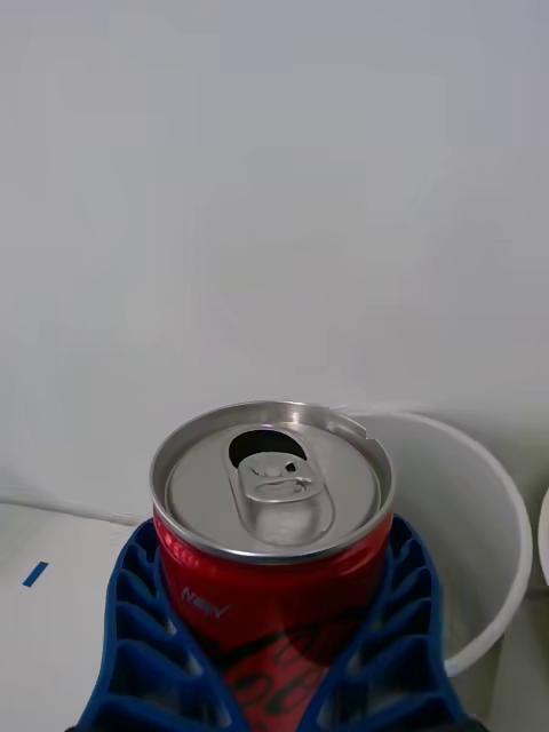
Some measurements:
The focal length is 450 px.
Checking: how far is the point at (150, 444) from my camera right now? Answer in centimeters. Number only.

50.5

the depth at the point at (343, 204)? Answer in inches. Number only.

11.6

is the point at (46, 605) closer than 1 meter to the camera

yes

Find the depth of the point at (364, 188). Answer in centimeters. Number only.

28.5

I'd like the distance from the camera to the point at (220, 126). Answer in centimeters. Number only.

29.1

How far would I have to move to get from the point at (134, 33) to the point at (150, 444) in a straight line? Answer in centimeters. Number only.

37.6

